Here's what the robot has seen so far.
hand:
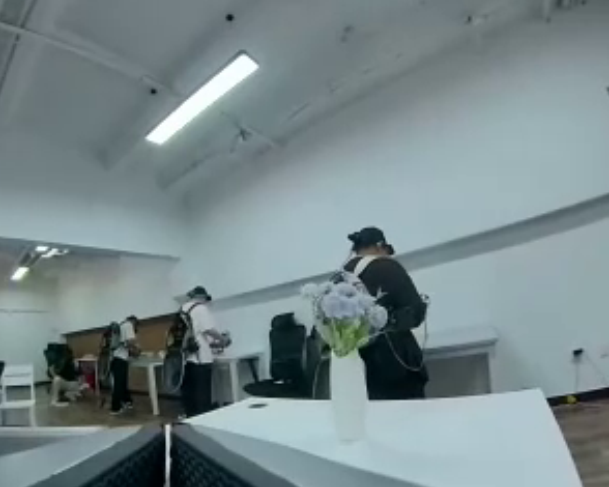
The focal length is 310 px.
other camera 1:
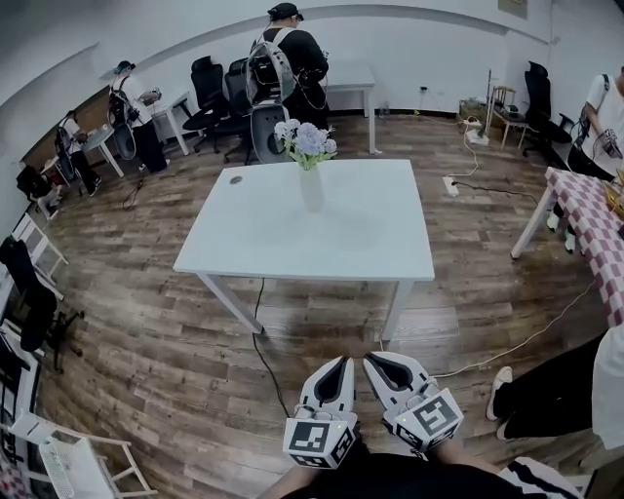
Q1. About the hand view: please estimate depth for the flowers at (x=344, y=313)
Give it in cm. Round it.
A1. 62 cm

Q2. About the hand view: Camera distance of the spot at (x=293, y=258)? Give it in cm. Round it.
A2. 355 cm

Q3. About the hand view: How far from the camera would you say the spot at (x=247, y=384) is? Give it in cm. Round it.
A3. 326 cm

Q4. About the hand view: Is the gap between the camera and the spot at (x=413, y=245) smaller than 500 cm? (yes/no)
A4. yes

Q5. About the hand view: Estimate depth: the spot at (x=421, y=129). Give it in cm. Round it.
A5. 302 cm

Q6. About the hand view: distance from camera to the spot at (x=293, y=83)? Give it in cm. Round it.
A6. 310 cm

